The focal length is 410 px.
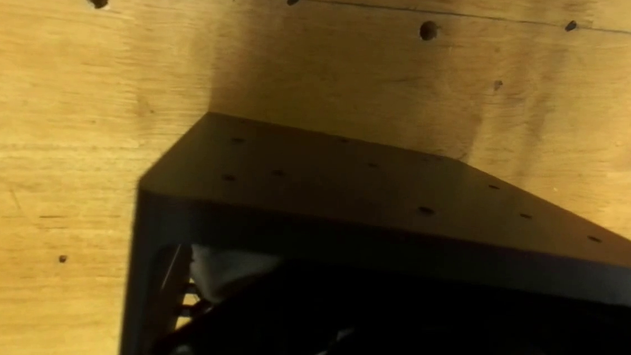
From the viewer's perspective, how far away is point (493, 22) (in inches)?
8.40

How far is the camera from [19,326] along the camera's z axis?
0.729 feet

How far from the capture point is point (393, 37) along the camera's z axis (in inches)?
8.20

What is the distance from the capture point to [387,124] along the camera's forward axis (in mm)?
220

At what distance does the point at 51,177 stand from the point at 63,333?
92mm

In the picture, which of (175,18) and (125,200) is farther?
(125,200)

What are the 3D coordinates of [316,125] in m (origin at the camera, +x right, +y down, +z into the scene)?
(0.001, -0.027, 0.215)

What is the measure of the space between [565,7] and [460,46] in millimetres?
58

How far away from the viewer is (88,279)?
221 millimetres

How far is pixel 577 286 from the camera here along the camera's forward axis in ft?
0.311

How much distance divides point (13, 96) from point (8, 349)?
0.142 m

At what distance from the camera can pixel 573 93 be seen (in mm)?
230

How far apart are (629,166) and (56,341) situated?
1.140 ft

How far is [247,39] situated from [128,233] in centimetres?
11.9

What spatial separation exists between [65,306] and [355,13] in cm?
22.1

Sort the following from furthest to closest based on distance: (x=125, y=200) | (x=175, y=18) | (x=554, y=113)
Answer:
1. (x=554, y=113)
2. (x=125, y=200)
3. (x=175, y=18)

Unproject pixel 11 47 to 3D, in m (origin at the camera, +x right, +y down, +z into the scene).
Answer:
(-0.140, -0.060, 0.185)

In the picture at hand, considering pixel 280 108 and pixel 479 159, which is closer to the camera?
pixel 280 108

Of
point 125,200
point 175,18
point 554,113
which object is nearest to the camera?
point 175,18

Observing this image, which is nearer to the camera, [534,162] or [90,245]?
[90,245]

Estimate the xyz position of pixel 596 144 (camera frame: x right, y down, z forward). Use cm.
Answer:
(16.1, -1.9, 24.1)

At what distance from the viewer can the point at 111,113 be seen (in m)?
0.199

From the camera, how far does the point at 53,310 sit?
0.222 m
